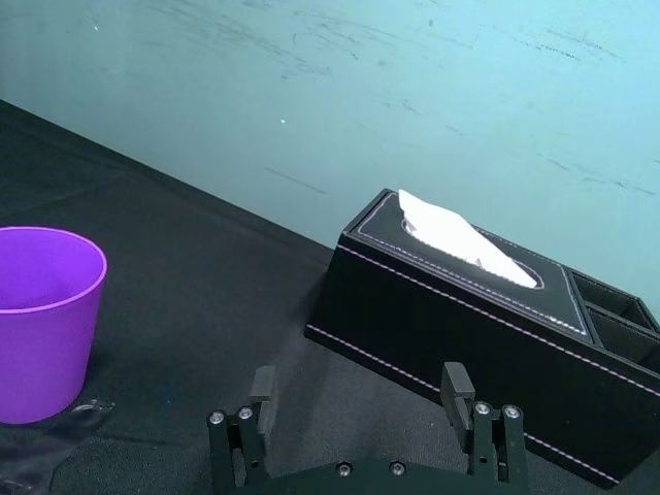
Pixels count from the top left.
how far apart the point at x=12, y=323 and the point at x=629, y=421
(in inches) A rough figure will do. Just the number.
13
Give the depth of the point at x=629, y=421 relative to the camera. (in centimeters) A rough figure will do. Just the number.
25
